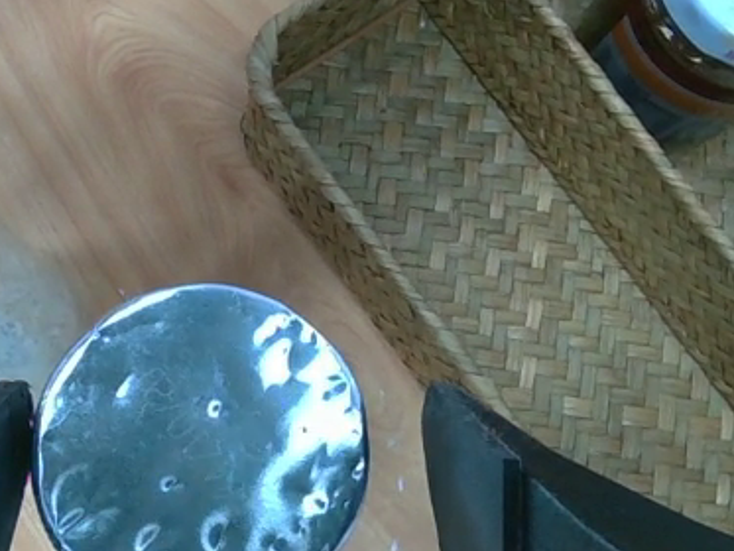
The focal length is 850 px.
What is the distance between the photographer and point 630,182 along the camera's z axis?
0.275m

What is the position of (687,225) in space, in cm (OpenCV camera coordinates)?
(9.3, -1.5, 26.3)

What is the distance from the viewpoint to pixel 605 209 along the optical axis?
29.9 centimetres

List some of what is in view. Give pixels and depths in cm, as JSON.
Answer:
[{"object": "perforated-lidded shaker", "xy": [197, 455], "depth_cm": 13.3}]

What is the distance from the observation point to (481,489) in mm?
112

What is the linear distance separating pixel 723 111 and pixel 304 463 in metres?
0.184

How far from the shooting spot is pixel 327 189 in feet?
0.786

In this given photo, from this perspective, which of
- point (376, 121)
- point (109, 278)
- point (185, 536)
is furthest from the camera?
point (376, 121)

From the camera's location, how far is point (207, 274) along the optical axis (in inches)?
11.49

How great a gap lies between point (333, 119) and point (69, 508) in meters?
0.204

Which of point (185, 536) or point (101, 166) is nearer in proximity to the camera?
point (185, 536)

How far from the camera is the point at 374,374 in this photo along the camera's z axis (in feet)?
0.969

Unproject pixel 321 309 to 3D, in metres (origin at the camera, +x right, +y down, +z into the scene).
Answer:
(-0.017, 0.012, 0.297)

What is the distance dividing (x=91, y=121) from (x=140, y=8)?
4.6 cm

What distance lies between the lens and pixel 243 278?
0.294 meters

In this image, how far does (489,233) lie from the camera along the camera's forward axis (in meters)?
0.308

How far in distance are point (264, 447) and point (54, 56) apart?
0.218 m

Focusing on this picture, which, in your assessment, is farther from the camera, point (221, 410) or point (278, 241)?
point (278, 241)
